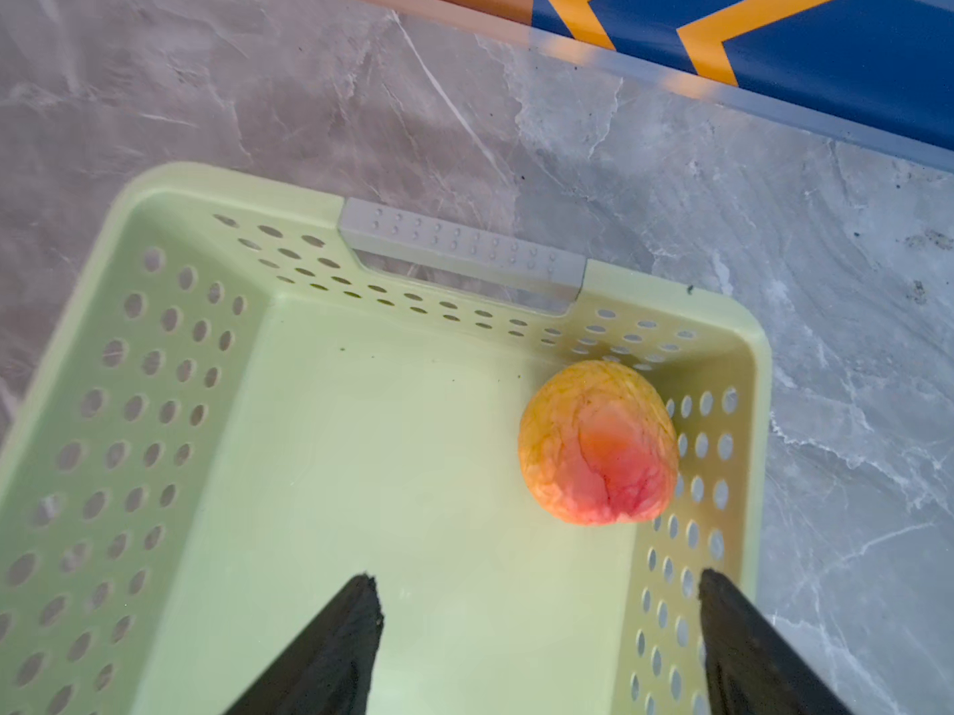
For the fingertips to be even with the peach, the arm must advance 0.063m.
The depth of the basket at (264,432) is 0.200m.
Laterally, the peach lies away from the gripper tips by 0.020m to the right.
Laterally, the basket lies away from the gripper tips by 0.123m to the left.
